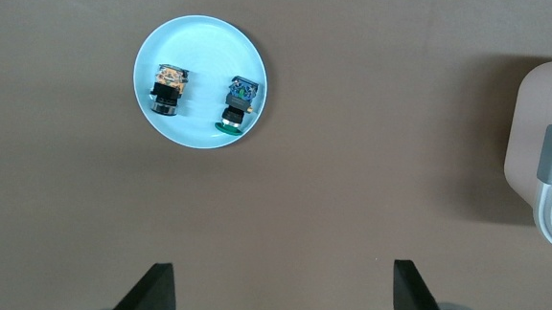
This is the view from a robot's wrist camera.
The width of the blue plate is 18 cm.
